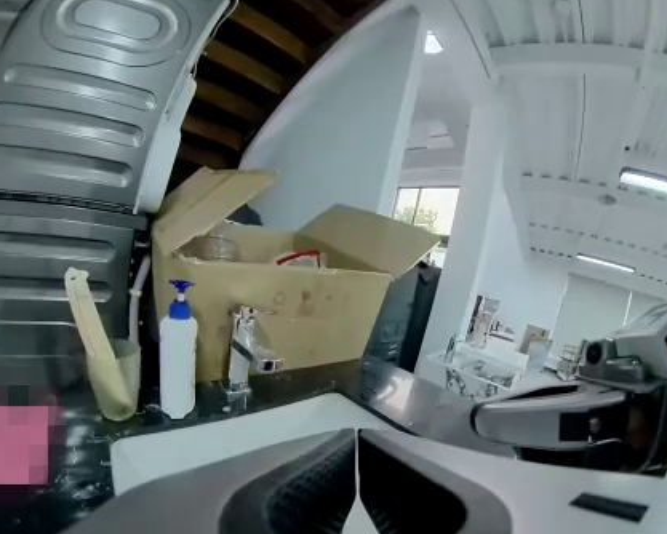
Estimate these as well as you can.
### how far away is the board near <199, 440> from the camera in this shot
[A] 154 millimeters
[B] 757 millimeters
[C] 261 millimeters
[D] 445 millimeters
[C] 261 millimeters

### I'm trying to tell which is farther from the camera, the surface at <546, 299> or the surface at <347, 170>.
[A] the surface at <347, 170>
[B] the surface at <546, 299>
[B] the surface at <546, 299>

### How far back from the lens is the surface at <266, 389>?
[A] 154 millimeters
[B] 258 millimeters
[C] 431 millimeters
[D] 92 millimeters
[C] 431 millimeters

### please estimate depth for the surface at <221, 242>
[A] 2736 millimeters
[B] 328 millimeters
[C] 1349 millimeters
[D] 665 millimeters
[D] 665 millimeters

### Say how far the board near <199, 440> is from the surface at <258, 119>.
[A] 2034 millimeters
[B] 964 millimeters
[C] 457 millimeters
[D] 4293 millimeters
[A] 2034 millimeters

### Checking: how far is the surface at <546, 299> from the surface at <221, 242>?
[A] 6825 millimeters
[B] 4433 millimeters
[A] 6825 millimeters

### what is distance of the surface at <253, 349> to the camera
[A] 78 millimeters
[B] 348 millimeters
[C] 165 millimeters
[B] 348 millimeters

